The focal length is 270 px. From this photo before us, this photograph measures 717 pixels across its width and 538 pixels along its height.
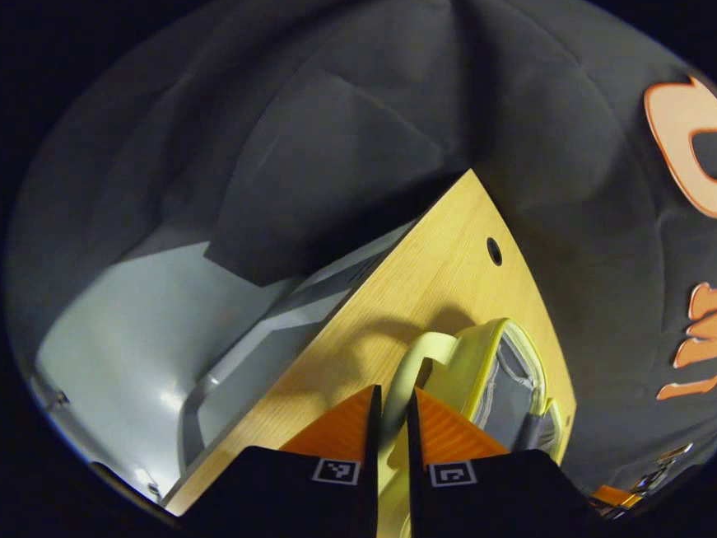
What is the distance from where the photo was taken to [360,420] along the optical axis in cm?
10.0

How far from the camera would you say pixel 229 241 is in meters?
0.82

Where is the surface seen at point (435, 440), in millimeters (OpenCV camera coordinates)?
(28, 77, 80)

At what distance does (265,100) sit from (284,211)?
1.152 feet

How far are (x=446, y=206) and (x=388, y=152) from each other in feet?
0.82

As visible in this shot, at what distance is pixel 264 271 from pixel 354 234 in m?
0.42

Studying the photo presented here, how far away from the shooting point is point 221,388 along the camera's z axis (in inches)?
31.68

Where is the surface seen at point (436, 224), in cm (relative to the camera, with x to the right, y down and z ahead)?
(9.9, -6.6, 32.3)

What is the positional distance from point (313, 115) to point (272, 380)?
51.5cm

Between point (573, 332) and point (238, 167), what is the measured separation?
1.01m

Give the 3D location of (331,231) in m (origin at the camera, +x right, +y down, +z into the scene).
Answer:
(-0.080, -0.124, 0.751)

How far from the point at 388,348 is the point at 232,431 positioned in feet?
0.46

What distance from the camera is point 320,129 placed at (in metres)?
0.47

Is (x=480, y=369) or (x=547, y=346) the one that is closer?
(x=480, y=369)

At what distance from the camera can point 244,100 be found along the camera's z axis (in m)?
0.37

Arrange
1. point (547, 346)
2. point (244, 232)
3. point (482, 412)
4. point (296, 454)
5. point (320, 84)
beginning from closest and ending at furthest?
point (296, 454)
point (482, 412)
point (320, 84)
point (547, 346)
point (244, 232)

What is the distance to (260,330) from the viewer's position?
37.00 inches

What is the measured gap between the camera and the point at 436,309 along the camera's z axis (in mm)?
265

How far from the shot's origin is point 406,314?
0.764ft

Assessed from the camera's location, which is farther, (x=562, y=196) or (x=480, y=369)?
(x=562, y=196)

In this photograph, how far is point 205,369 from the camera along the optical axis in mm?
814

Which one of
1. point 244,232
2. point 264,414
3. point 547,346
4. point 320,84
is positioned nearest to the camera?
point 264,414

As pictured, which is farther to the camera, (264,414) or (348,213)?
(348,213)
